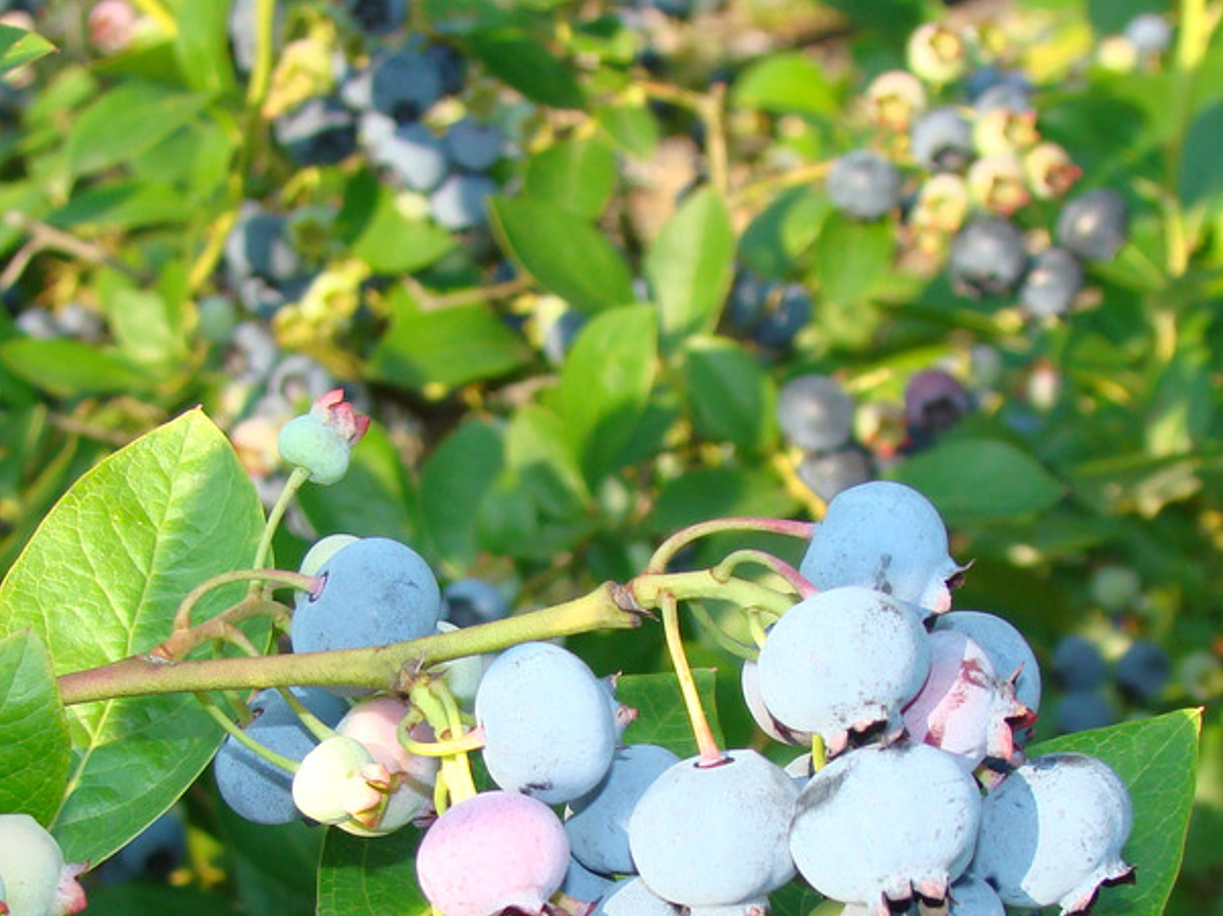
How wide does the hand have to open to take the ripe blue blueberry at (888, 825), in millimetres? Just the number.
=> 14
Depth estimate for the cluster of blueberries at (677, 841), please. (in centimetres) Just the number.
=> 21.0
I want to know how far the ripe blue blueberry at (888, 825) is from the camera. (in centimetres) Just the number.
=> 20.5
